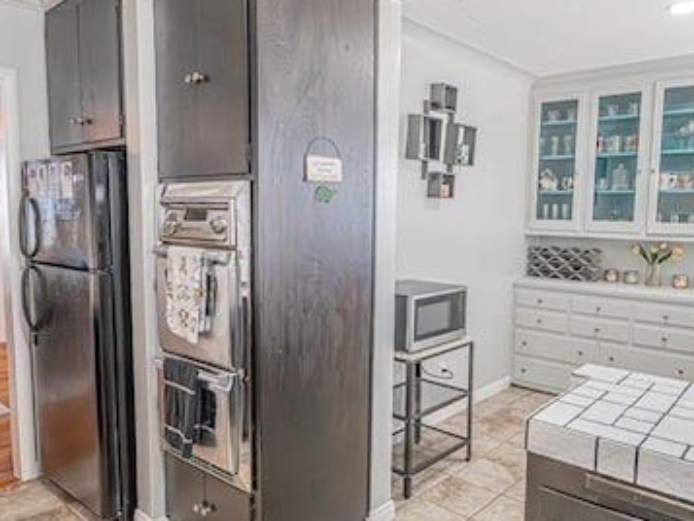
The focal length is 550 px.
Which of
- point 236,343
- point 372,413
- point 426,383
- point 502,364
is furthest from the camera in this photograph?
point 502,364

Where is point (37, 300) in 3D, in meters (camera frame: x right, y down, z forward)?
(-1.53, 0.20, 2.83)

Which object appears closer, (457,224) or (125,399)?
(125,399)

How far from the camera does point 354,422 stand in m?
2.40

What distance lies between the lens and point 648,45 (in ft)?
11.4

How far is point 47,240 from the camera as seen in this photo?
2691mm

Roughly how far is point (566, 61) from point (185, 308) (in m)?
3.25

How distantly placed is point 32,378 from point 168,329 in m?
1.23

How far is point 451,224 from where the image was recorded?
371 cm

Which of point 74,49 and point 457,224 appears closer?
point 74,49

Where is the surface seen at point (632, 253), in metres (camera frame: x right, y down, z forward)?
(2.24, -0.05, 4.21)

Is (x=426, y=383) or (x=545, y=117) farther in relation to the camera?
(x=545, y=117)

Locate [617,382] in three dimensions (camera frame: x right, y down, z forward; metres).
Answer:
(0.75, 0.34, 1.50)

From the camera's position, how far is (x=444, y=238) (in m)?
3.66

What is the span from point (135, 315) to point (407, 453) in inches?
58.1

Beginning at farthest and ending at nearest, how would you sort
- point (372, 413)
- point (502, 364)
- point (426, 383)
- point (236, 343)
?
point (502, 364), point (426, 383), point (372, 413), point (236, 343)

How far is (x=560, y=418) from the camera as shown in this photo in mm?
1227

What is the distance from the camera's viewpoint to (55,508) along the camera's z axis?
108 inches

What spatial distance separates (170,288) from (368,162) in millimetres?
960

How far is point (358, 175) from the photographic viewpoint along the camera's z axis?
2.31m

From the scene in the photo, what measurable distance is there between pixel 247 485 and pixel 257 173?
1.14 m

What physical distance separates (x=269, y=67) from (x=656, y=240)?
10.9ft

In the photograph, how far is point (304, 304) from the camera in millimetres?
2143
